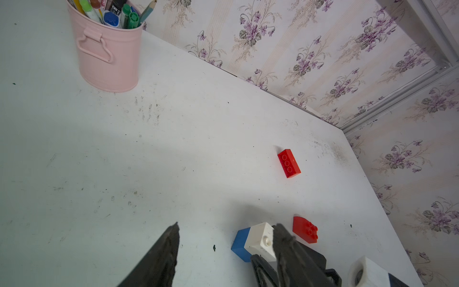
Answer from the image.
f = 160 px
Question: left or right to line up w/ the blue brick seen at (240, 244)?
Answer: right

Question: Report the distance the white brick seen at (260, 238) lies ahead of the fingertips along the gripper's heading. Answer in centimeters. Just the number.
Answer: 7.6

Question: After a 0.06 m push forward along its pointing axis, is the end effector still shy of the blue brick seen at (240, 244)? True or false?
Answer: true

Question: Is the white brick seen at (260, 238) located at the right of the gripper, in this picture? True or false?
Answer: true

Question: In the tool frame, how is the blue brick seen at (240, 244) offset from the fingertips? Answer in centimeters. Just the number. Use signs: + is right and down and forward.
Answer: (2.0, 15.8, 9.3)

